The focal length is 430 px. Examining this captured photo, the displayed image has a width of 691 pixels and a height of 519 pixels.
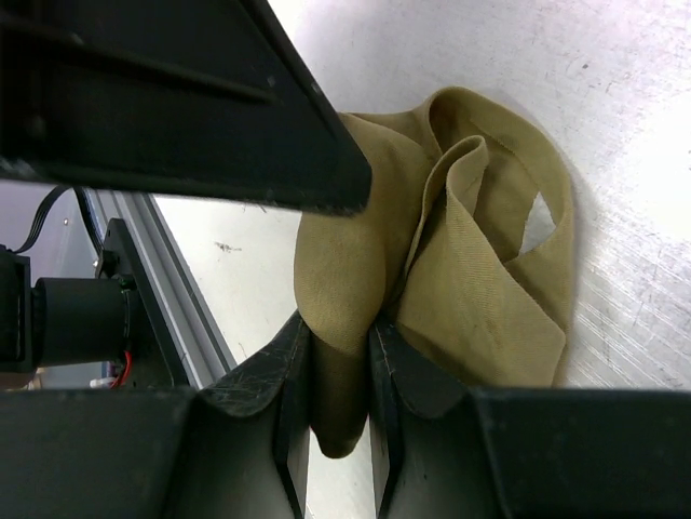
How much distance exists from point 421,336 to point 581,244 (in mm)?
51

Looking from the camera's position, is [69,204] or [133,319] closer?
[133,319]

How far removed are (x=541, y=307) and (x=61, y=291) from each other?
0.989ft

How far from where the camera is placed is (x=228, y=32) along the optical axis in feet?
0.292

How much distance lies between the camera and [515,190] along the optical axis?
4.67 inches

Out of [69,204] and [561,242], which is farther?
[69,204]

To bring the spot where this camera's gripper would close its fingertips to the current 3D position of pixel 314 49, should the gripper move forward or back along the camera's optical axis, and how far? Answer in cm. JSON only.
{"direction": "forward", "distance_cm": 4.3}

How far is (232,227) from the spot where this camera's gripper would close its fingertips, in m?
0.112

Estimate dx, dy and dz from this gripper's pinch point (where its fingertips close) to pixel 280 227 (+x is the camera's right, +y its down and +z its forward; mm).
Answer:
(-27, -33, 55)

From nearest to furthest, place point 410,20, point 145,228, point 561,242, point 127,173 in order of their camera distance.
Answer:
point 127,173, point 561,242, point 410,20, point 145,228

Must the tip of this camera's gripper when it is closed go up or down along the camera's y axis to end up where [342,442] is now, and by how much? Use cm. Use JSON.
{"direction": "down", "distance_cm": 3.6}

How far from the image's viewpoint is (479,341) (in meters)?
0.112

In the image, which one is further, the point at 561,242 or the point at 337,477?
the point at 337,477

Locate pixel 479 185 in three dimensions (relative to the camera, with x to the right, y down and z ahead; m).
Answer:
(0.040, -0.021, 0.125)

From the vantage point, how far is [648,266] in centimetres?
9.7

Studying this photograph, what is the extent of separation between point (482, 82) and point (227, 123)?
0.082 m

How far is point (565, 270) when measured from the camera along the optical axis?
0.105 m

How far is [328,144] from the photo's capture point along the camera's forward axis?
10.5 centimetres

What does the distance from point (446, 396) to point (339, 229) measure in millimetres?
62

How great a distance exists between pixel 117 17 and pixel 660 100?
117mm

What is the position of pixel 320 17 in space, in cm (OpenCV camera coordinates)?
(-1.1, -10.9, 19.1)

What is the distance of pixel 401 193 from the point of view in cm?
12.9

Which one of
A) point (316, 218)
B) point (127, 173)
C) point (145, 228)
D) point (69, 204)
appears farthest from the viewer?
point (69, 204)

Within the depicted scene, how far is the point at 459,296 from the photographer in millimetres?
116

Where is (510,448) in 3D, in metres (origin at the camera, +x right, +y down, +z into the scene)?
(0.013, 0.015, 0.033)

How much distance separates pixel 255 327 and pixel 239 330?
1.5 centimetres

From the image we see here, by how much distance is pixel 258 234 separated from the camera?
8.57 inches
